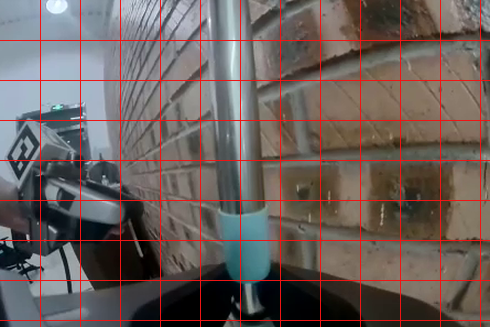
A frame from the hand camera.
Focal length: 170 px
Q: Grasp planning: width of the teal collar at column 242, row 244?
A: 2.4 cm
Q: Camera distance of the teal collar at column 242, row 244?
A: 8.1 cm
